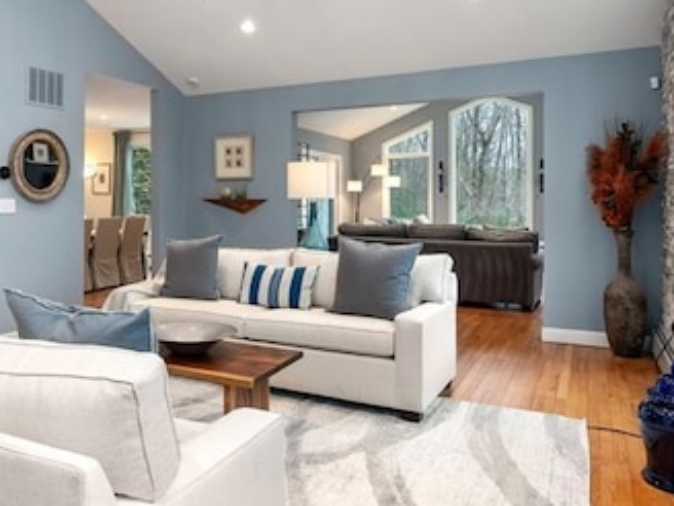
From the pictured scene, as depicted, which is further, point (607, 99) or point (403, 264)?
point (607, 99)

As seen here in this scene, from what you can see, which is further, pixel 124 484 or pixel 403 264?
pixel 403 264

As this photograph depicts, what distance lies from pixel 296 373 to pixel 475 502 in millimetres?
1362

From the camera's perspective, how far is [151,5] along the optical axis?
5.21 metres

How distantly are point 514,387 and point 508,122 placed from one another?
7.40 meters

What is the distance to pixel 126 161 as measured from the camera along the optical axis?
410 inches

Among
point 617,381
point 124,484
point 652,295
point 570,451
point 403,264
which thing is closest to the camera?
point 124,484

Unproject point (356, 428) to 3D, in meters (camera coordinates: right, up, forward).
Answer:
(0.07, -0.90, 3.35)

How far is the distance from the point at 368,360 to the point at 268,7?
3.27m

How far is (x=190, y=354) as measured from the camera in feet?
8.81

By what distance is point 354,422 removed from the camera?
3.43 m

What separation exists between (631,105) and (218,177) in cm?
399

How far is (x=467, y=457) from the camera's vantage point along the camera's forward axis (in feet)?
10.1

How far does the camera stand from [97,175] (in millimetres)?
10347

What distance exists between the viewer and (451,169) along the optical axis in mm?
11284

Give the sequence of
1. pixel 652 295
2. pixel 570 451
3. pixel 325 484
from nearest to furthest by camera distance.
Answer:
1. pixel 325 484
2. pixel 570 451
3. pixel 652 295

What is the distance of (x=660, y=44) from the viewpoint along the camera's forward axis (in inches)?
205

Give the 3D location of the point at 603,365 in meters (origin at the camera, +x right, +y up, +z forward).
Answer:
(1.88, -0.79, 4.97)

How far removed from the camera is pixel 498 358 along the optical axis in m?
5.04

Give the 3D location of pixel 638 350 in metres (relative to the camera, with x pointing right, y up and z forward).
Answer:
(2.21, -0.71, 5.19)

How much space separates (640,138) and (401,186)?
6833 mm

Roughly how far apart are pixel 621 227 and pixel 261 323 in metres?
3.05

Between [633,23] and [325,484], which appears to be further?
[633,23]
